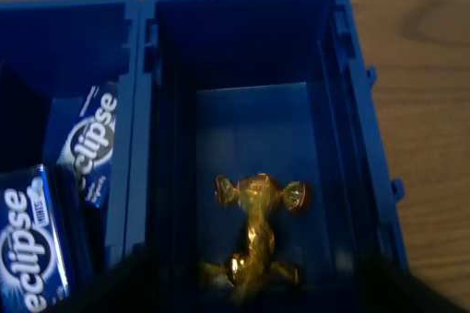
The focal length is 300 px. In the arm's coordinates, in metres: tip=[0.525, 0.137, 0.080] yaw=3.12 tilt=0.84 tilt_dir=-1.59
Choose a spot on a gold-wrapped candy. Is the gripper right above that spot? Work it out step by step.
Gold-wrapped candy: pixel (247, 270)
Spot straight below the gripper: (261, 248)
Offset right in the picture ≈ -0.007 m
Offset up in the picture ≈ -0.010 m
Picture right, in the arm's axes = (cos(yaw), sin(yaw)) = (cos(3.12), sin(3.12)) = (-1.000, 0.022)
Picture up, in the arm's axes = (-sin(yaw), cos(yaw)) = (-0.022, -1.000)
Move = offset right * picture right + offset up * picture up = -0.007 * (-1.000, 0.022) + (-0.010) * (-0.022, -1.000) = (0.007, 0.010) m
Goal = tip + move = (0.525, 0.137) + (0.007, 0.010) = (0.532, 0.147) m
Length of the move = sqrt(0.007^2 + 0.010^2) = 0.012 m
Lined up (within 0.02 m)? 0.012 < 0.02, so yes
